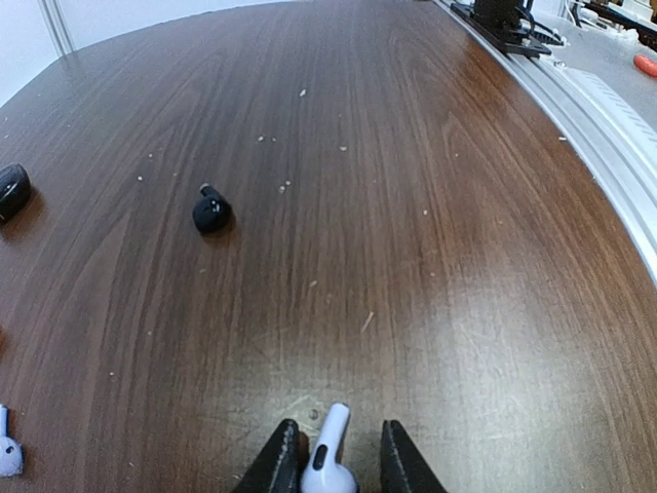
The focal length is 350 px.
Which way does the black earbud at pixel (213, 211) have to go in the picture to reach the pale earbud at pixel (324, 477)? Up or down? down
To end up at the pale earbud at pixel (324, 477), should the black earbud at pixel (213, 211) be nudged left or right? right
Is the pale earbud at pixel (324, 477) a place that the black earbud at pixel (213, 211) reaches by moving closer to the camera or farther from the camera? closer
